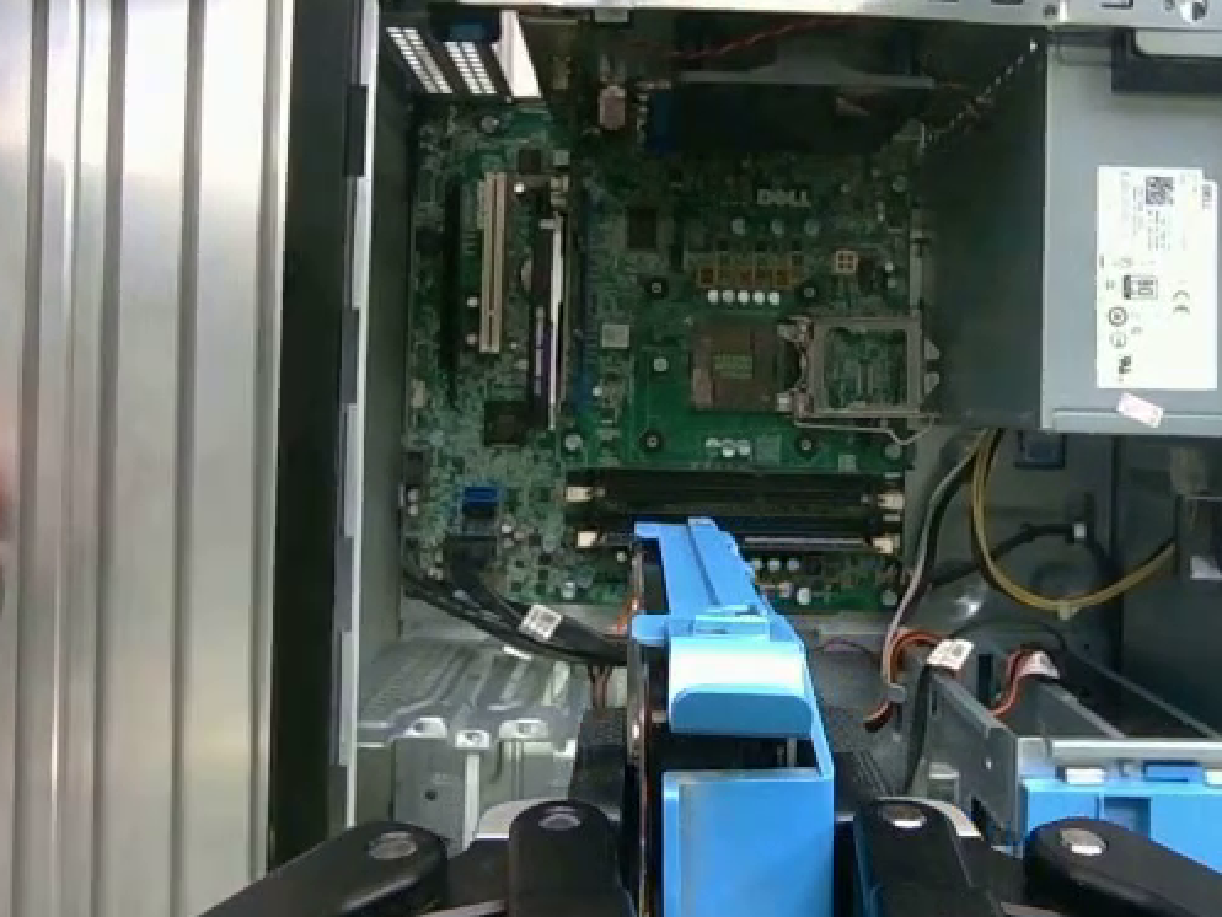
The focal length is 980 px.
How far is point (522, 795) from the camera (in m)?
0.339
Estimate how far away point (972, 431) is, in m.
0.485
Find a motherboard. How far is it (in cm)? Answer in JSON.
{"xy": [660, 333], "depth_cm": 47.6}
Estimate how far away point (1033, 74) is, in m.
0.351
